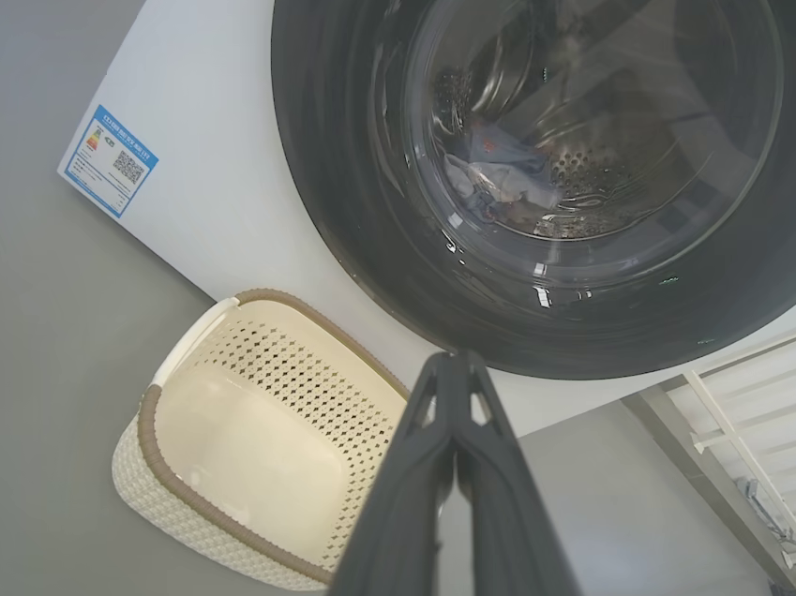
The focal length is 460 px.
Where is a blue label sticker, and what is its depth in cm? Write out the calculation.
Location: (111, 164)
Edge pixels: (81, 138), (140, 187)
Size in pixels = sqrt((140 - 81)^2 + (187 - 138)^2) = 77 px
Actual size ≈ 7.1 cm
Distance = focal length * actual size / size in pixels = 460 * 7.1 / 77 = 42.4 cm
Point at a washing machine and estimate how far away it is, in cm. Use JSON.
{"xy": [573, 234], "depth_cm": 47.0}
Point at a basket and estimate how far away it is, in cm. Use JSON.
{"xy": [256, 439], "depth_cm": 51.6}
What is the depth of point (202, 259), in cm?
50.0
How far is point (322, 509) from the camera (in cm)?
52.9
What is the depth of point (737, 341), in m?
0.412
